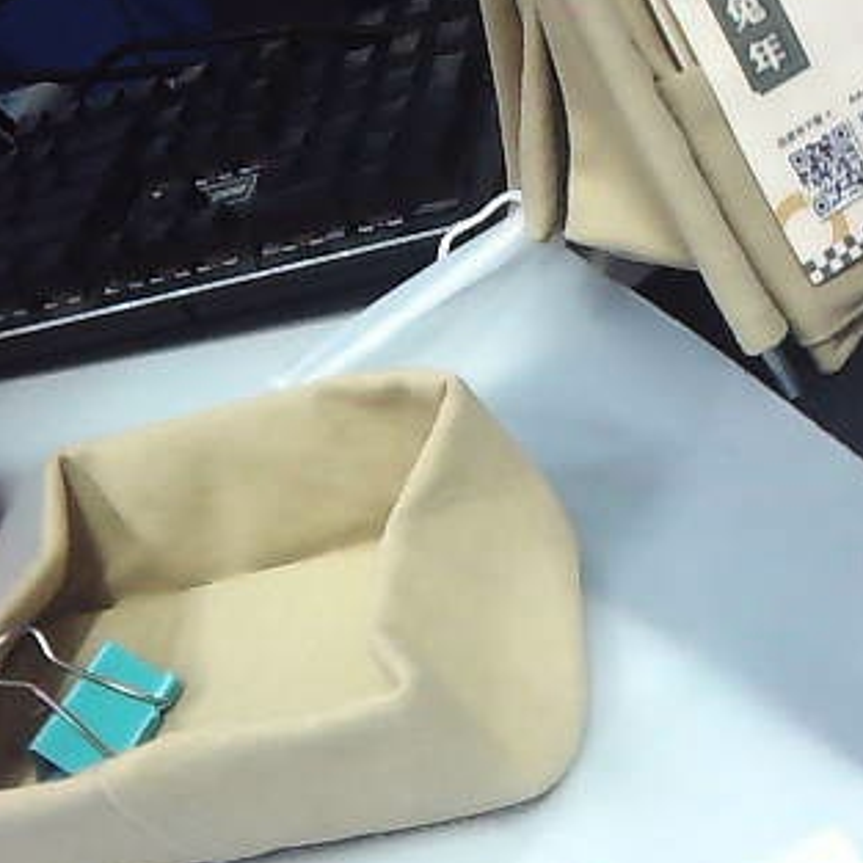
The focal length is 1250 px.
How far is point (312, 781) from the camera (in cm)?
22.6
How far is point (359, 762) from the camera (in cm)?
22.4
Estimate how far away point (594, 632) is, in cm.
27.3
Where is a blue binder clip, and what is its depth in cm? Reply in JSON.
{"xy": [117, 698], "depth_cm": 28.9}
